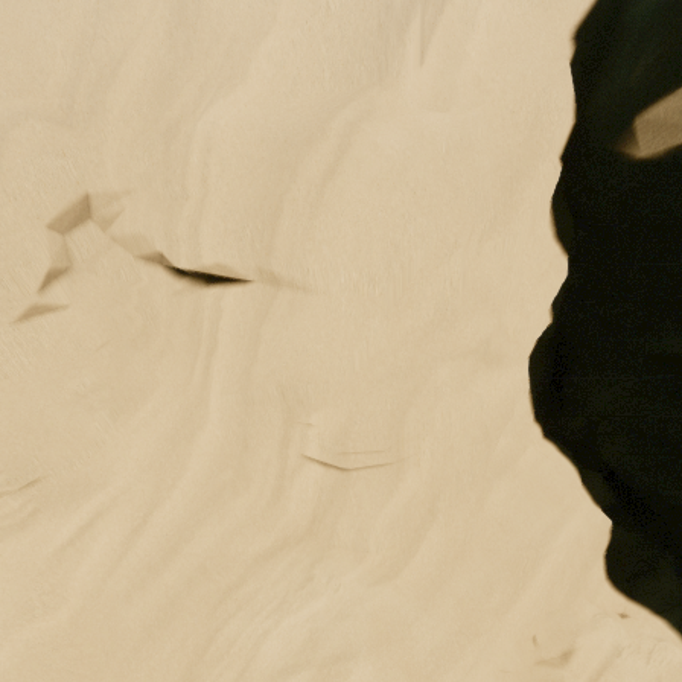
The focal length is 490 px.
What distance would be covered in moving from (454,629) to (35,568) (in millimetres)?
6021

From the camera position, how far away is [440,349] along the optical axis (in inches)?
255

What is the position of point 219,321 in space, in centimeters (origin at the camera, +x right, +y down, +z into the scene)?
(-173, -27, 701)

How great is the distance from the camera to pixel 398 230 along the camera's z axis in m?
5.85

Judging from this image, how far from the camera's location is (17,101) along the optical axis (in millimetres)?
5912

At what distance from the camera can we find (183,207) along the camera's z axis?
20.4 ft

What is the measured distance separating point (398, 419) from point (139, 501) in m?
4.14

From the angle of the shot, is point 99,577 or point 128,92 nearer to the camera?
point 128,92

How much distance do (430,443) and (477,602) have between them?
301cm

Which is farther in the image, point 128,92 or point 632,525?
point 632,525

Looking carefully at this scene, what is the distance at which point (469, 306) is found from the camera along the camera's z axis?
6.55m

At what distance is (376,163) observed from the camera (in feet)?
18.8

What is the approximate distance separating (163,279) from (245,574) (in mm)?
4617

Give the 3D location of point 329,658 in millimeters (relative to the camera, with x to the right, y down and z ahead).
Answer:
(-155, 4493, 6888)

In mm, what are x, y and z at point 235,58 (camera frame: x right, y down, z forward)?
(-1268, -3403, 5890)

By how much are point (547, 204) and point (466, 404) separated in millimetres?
3073

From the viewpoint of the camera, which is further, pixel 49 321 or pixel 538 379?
pixel 538 379

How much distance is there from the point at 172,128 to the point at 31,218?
2104mm

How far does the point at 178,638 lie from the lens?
7114 millimetres

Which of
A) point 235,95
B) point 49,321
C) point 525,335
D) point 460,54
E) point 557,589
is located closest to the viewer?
point 235,95

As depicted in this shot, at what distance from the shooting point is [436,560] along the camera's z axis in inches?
297

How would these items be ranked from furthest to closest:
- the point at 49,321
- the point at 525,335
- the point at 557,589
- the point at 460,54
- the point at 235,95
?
1. the point at 557,589
2. the point at 525,335
3. the point at 49,321
4. the point at 460,54
5. the point at 235,95

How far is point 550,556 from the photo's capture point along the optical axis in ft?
29.0
